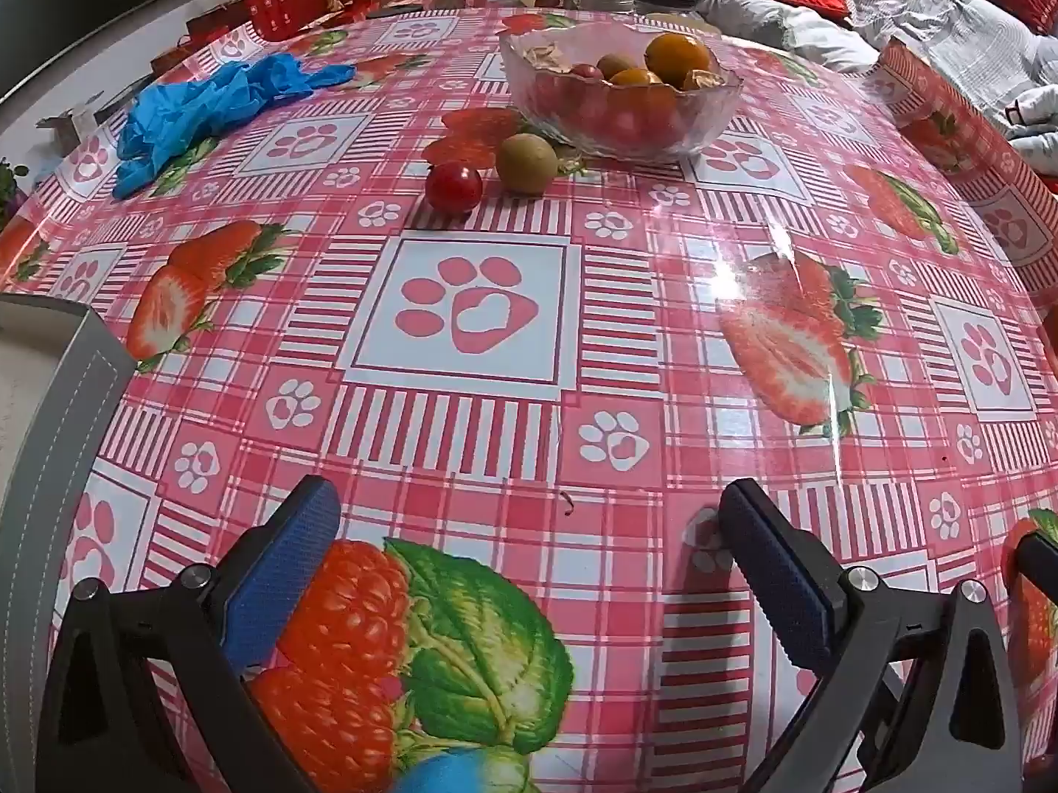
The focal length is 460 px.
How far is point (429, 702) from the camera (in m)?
0.08
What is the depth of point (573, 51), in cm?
22.2
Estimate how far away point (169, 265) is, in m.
0.17
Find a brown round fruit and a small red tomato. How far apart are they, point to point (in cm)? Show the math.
Brown round fruit: at (529, 163), depth: about 17.4 cm
Small red tomato: at (450, 186), depth: about 16.7 cm
Difference across the image: about 3.3 cm
Depth difference = 17.4 - 16.7 = 0.7 cm
Total distance = sqrt(difference across the image^2 + depth difference^2) = sqrt(3.3^2 + 0.7^2) = 3.4 cm
